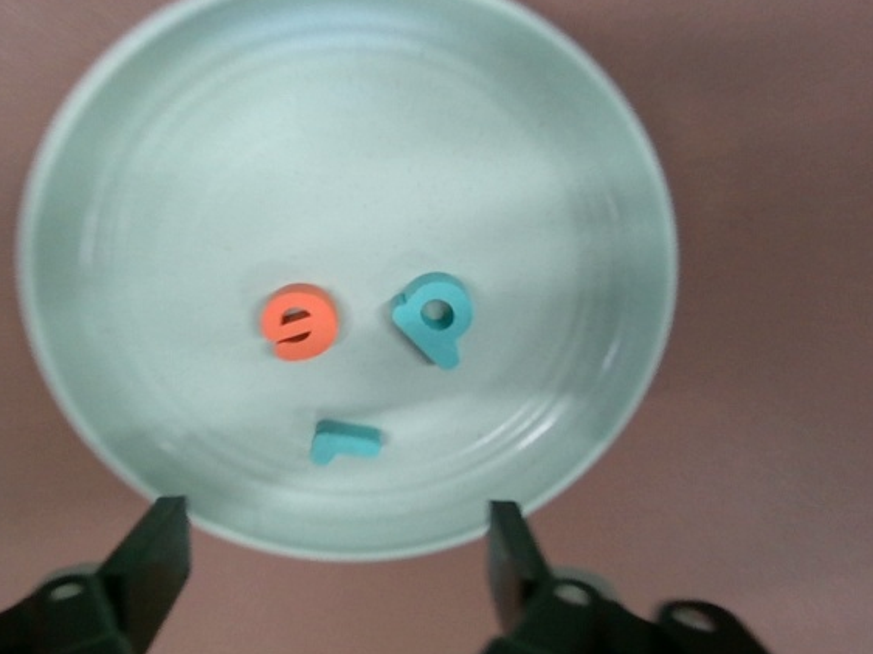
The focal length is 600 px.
Along the approach direction, how far must the gripper still advance to reach the round pale mint-green plate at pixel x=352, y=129 (centimeters)? Tell me briefly.
Answer: 3.2 cm or so.
To get my fingers lined up with the round pale mint-green plate, which way and how far do I move sideways (centimeters)? Tell me briefly.
Answer: Looks like 0.2 cm to the right.
